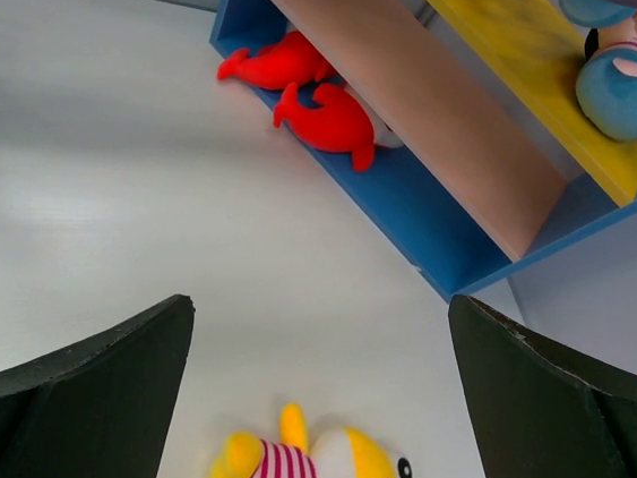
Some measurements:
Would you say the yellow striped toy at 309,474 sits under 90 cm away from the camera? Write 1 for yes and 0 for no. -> 1
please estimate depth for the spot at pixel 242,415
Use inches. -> about 17.2 in
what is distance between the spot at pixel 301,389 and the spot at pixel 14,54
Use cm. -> about 49.4 cm
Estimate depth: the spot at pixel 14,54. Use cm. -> about 50.9 cm
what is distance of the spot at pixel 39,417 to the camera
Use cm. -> about 7.1 cm
